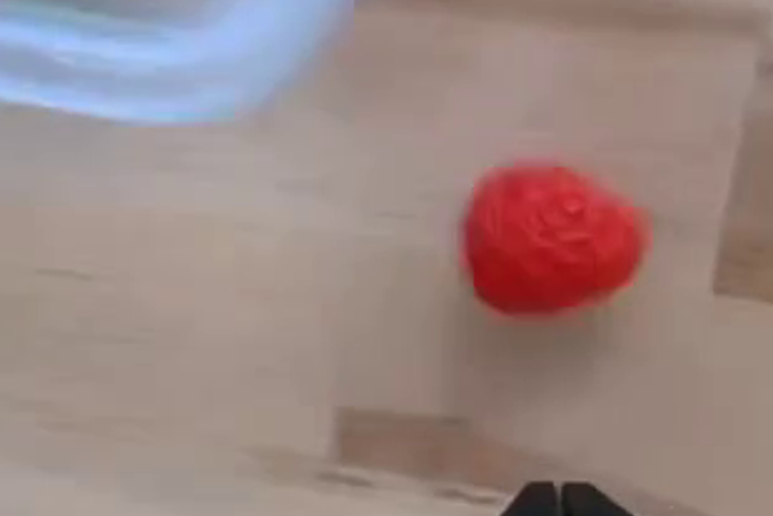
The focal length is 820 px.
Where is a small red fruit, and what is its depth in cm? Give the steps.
Position in the image: (547, 240)
Endpoints: (462, 239), (649, 239)
Size in pixels = 649 - 462 = 187 px
True size ≈ 3.0 cm
Depth = focal length × true size / size in pixels = 820 × 3.0 / 187 = 13.2 cm
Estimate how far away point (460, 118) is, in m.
0.133
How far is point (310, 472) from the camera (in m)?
0.161
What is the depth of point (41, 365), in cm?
16.4
